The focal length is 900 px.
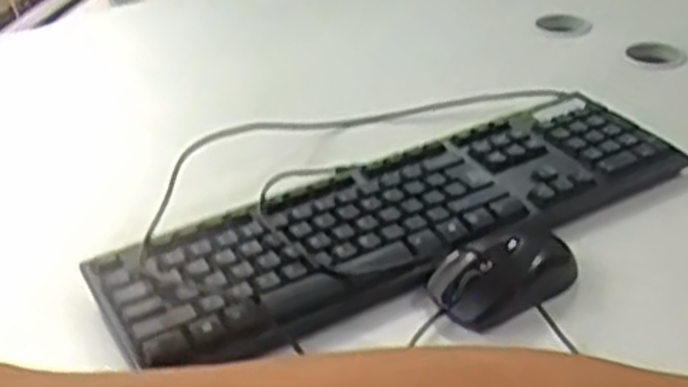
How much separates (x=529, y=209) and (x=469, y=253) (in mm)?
104

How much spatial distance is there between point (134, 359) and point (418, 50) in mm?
914

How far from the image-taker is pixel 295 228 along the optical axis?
627 millimetres

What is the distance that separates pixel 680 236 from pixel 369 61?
87.1 cm

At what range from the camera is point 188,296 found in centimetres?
56.1

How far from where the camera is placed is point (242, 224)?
64.0cm

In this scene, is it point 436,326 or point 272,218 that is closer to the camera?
point 436,326

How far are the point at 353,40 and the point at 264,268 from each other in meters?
0.93

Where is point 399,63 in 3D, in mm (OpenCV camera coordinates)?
(88, -208, 1423)

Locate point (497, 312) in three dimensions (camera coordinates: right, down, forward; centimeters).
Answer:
(9.7, 7.5, 56.3)

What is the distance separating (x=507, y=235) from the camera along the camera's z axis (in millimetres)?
612

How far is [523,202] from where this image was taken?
2.133 ft

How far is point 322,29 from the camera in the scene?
5.010 ft

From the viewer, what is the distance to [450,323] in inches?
22.31

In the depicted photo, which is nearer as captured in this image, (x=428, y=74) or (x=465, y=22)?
(x=465, y=22)

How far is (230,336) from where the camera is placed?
1.777ft

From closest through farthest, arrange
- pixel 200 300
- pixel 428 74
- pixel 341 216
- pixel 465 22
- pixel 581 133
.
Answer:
pixel 200 300 < pixel 341 216 < pixel 581 133 < pixel 465 22 < pixel 428 74

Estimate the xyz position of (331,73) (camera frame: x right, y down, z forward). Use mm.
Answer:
(-22, -208, 1552)

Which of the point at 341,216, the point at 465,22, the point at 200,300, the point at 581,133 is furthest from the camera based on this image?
the point at 465,22

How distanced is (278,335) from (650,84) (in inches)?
21.41

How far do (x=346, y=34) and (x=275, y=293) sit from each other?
96.7cm

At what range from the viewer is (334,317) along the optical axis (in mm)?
557

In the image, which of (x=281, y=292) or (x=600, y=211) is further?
(x=600, y=211)
